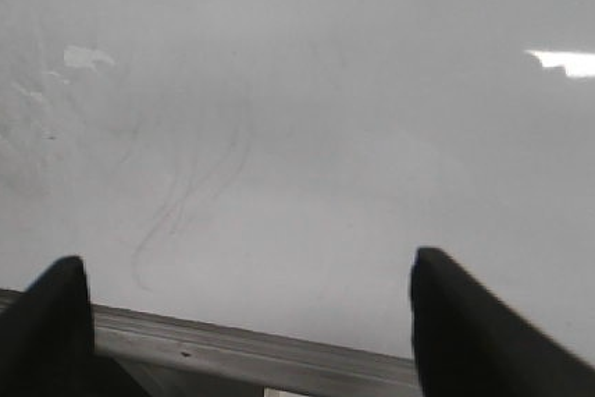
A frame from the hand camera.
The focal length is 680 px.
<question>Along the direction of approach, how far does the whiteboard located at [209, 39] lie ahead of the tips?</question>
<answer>about 14.1 cm</answer>
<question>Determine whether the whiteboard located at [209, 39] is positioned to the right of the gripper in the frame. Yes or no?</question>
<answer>no</answer>
